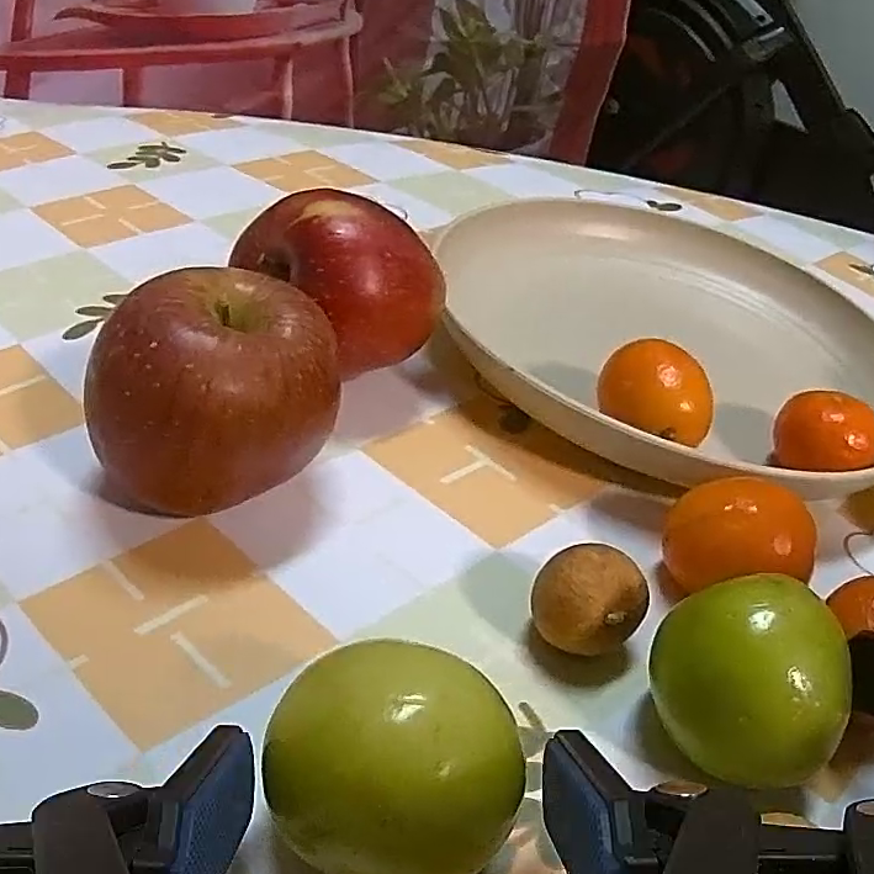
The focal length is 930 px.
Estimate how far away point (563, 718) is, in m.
0.211
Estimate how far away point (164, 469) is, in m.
0.217
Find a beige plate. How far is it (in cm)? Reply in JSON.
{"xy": [551, 285], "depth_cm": 36.2}
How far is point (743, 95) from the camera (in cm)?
123.1
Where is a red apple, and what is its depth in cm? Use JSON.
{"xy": [210, 385], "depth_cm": 21.0}
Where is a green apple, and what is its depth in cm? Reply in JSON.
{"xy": [395, 768], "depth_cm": 14.0}
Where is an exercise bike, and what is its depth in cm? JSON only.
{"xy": [716, 40], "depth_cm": 121.1}
